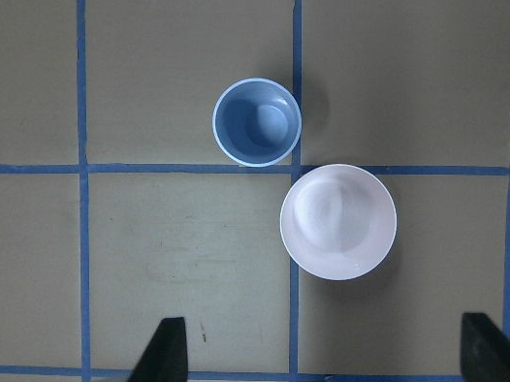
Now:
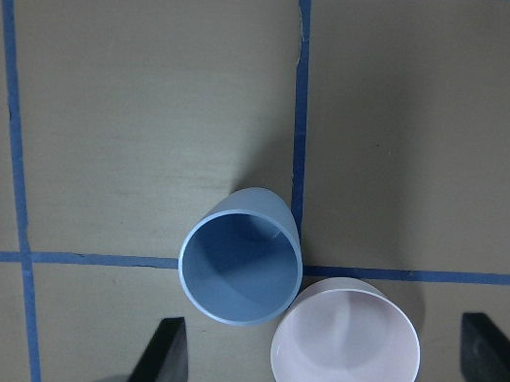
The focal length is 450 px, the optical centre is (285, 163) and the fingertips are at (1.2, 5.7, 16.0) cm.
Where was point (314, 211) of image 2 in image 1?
[310, 121]
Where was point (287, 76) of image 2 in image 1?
[286, 17]
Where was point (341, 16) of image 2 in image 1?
out of view
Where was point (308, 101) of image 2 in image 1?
[302, 35]
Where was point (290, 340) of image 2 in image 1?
[295, 225]
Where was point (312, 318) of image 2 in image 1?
[312, 205]
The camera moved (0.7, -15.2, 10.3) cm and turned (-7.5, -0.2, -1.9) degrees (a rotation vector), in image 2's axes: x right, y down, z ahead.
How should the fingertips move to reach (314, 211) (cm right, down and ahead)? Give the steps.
Same point in image 1: (310, 121)
Lens distortion: small
Corrected for the turn = (310, 121) rotated by (7.5, 0.2, 1.9) degrees = (315, 61)
Shift in y = 61 − 211 = -150 px
Pixels from centre = 61 − 163 = -102 px
Depth = (focal length × move down − pixels from centre × move ahead) / shift = (450 × (-15.2) − (-102) × 10.3) / (-150) = (-6840 − (-1050.6)) / (-150) = -5789.4 / (-150) = 38.6 cm
Right of the camera = (x − centre x) × depth / focal length = (314 − 285) × 38.6 / 450 = 2.5 cm
Down from the camera = (y − centre y) × depth / focal length = (211 − 163) × 38.6 / 450 = 4.1 cm
From the fingertips = (right, down, depth) − fingertips = (2.5, 4.1, 38.6) − (1.2, 5.7, 16.0) = (1.3, -1.6, 22.6) cm
Would closing now pinch that exact spot? no
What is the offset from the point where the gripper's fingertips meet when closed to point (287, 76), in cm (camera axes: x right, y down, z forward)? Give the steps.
Same point in image 1: (286, 17)
Lens distortion: small
Corrected for the turn = (286, 17) rotated by (7.5, 0.2, 1.9) degrees = (294, -51)
Shift in y = -51 − 76 = -127 px
Pixels from centre = -51 − 163 = -214 px
Depth = (focal length × move down − pixels from centre × move ahead) / shift = (450 × (-15.2) − (-214) × 10.3) / (-127) = (-6840 − (-2204.2)) / (-127) = -4635.8 / (-127) = 36.5 cm
Right of the camera = (x − centre x) × depth / focal length = (287 − 285) × 36.5 / 450 = 0.2 cm
Down from the camera = (y − centre y) × depth / focal length = (76 − 163) × 36.5 / 450 = -7.1 cm
From the fingertips = (right, down, depth) − fingertips = (0.2, -7.1, 36.5) − (1.2, 5.7, 16.0) = (-1.0, -12.8, 20.5) cm
Would closing now pinch that exact spot? no
